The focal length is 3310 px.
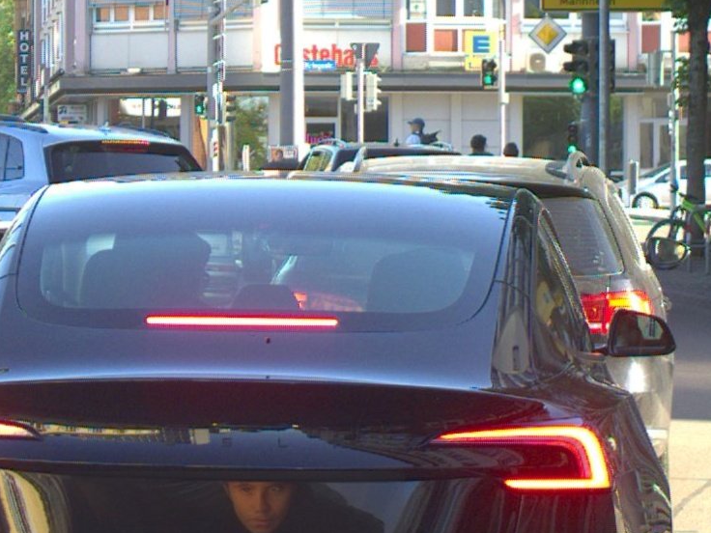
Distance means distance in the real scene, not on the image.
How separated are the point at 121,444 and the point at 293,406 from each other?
14.1 inches

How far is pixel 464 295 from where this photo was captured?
7213 millimetres

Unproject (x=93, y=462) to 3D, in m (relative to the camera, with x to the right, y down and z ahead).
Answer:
(-0.51, 0.38, 6.47)

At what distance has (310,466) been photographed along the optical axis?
6598mm

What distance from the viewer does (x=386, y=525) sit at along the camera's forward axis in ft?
21.0

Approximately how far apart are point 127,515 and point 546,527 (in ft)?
3.01

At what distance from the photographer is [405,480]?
6688 millimetres

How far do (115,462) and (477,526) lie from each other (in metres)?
0.74

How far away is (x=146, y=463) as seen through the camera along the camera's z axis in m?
6.64

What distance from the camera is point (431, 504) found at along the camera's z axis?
647cm

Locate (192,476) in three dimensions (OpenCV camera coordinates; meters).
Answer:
(-0.32, 0.42, 6.57)

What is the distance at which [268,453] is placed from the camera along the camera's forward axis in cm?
656

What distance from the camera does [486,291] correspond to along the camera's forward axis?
673 cm

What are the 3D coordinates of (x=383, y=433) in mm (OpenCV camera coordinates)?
(54, 327, 6589)

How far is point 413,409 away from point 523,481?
27 cm

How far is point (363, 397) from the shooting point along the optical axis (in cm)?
665

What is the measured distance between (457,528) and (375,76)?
6996cm
